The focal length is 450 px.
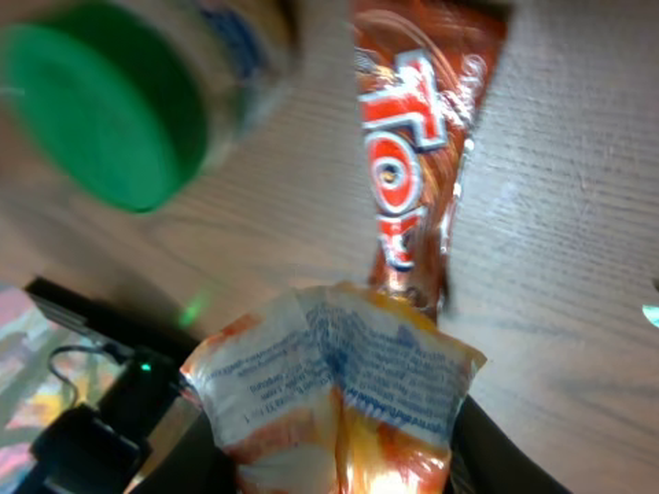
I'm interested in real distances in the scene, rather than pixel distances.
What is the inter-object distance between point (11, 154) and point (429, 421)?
0.401 metres

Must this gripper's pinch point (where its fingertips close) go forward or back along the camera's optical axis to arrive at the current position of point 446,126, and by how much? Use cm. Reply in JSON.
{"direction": "forward", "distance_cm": 6.0}

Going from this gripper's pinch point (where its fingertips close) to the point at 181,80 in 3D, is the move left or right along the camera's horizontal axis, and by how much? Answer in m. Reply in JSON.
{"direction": "left", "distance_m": 0.043}

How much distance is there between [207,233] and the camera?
30.4 centimetres

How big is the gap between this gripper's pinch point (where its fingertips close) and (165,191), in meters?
0.087

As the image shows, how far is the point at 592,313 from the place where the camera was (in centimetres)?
20.9

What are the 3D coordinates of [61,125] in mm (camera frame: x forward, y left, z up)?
(141, 86, 39)

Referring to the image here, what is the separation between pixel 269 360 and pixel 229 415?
0.41 inches

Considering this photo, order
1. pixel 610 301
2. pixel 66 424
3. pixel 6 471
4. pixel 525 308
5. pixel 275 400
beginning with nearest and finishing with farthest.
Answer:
pixel 275 400 < pixel 610 301 < pixel 525 308 < pixel 66 424 < pixel 6 471

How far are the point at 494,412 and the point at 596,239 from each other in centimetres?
16.6

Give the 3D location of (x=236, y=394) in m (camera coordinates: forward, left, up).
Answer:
(0.070, 0.015, -0.023)

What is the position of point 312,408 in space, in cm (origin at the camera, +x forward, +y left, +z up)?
(6.8, 0.3, -2.5)

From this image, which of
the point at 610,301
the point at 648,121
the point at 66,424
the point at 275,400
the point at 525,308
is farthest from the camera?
the point at 66,424

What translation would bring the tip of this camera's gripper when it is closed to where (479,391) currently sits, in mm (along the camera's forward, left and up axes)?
(198, -100, -61)

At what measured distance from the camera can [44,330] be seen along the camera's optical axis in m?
1.022

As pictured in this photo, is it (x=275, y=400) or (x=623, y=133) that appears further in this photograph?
(x=623, y=133)

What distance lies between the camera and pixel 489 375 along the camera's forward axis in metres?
0.276

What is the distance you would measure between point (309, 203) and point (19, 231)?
375 mm

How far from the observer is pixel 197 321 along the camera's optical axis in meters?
0.416

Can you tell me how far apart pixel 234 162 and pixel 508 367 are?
0.649 ft

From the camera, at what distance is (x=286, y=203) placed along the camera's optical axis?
0.820ft

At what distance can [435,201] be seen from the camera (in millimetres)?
179

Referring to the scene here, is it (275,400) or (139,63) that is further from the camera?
(139,63)

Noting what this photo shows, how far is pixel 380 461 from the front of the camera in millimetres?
66

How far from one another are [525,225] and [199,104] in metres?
0.141

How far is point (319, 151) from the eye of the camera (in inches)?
8.42

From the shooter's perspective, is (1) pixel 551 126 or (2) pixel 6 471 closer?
(1) pixel 551 126
